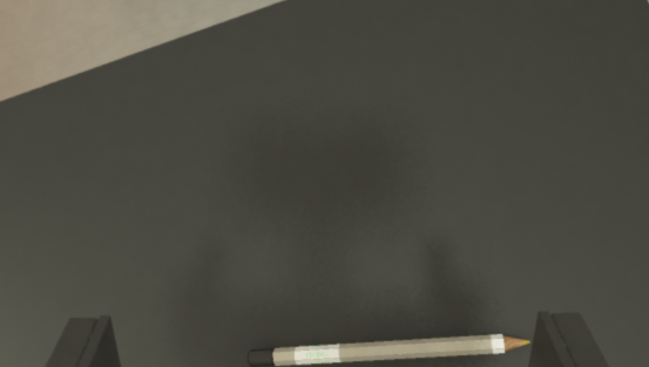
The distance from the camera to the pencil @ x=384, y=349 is 33.9 cm.
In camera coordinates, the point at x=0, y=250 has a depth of 41.3 cm.
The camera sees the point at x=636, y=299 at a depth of 32.8 cm.
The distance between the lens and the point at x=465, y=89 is 37.4 cm.
